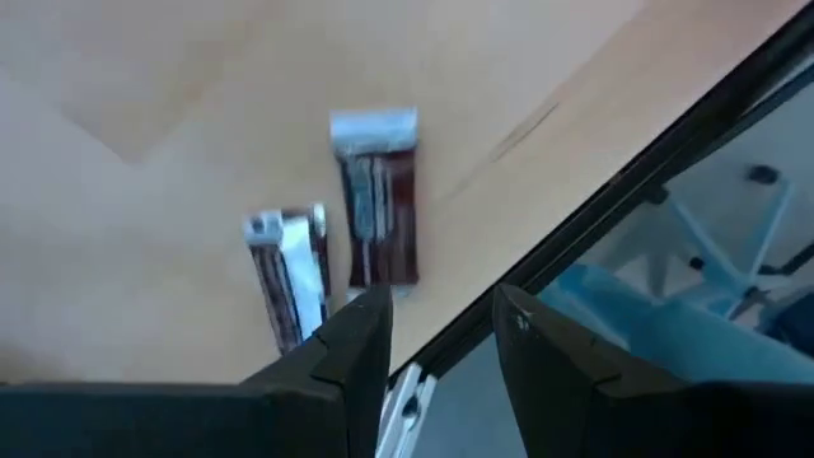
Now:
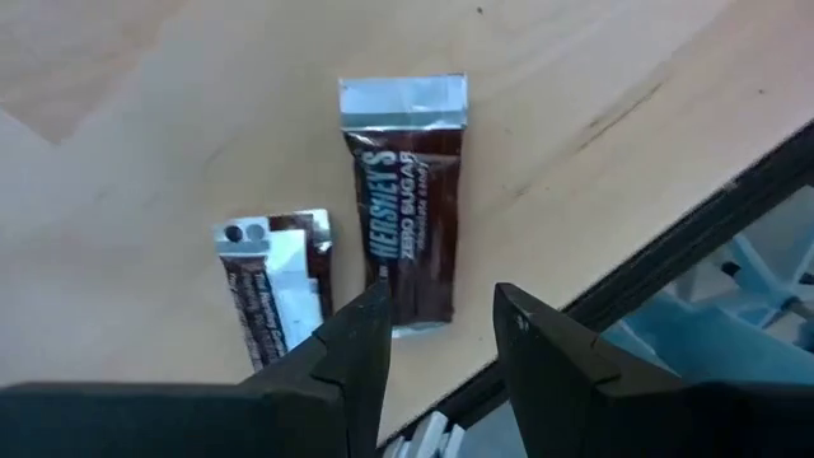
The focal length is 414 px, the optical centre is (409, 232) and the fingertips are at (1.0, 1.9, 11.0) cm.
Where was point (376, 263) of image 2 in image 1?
[359, 242]
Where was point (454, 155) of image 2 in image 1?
[410, 163]
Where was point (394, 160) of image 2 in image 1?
[369, 169]
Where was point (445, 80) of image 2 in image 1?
[401, 111]
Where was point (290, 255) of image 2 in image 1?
[298, 238]
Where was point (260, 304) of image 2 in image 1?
[276, 272]
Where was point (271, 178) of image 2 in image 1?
[283, 181]
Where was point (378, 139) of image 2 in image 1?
[357, 155]
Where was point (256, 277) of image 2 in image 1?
[273, 254]
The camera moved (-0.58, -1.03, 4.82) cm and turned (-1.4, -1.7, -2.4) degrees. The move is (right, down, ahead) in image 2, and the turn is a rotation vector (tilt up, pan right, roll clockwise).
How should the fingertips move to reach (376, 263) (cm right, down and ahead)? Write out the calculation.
In image 1: (359, 242)
Lens distortion: small
Without the rotation = (359, 242) rotated by (1.4, 1.7, 2.4) degrees = (371, 230)
Parallax in y = 230 - 263 = -33 px
Pixels from centre = 230 - 232 = -2 px
Depth = (focal length * move down - pixels from centre * move ahead) / parallax = (414 * (-1.03) - (-2) * 4.82) / (-33) = (-426.42 - (-9.64)) / (-33) = -416.78 / (-33) = 12.6 cm
Right of the camera = (x - centre x) * depth / focal length = (376 - 409) * 12.6 / 414 = -1.0 cm
Down from the camera = (y - centre y) * depth / focal length = (263 - 232) * 12.6 / 414 = 0.9 cm
From the fingertips = (right, down, depth) - fingertips = (-1.0, 0.9, 12.6) - (1.0, 1.9, 11.0) = (-2.0, -1.0, 1.6) cm
Would the fingertips close on that exact spot? no
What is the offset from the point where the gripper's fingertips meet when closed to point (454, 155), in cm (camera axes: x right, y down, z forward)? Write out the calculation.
In image 1: (410, 163)
Lens distortion: small
Without the rotation = (410, 163) rotated by (1.4, 1.7, 2.4) degrees = (425, 153)
Parallax in x = 425 - 454 = -29 px
Pixels from centre = 425 - 409 = 16 px
Depth = (focal length * move right - pixels from centre * move ahead) / parallax = (414 * (-0.58) - 16 * 4.82) / (-29) = (-240.12 - 77.12) / (-29) = -317.24 / (-29) = 10.9 cm
Right of the camera = (x - centre x) * depth / focal length = (454 - 409) * 10.9 / 414 = 1.2 cm
Down from the camera = (y - centre y) * depth / focal length = (155 - 232) * 10.9 / 414 = -2.0 cm
From the fingertips = (right, down, depth) - fingertips = (1.2, -2.0, 10.9) - (1.0, 1.9, 11.0) = (0.2, -3.9, -0.1) cm
Would the fingertips close on that exact spot? no
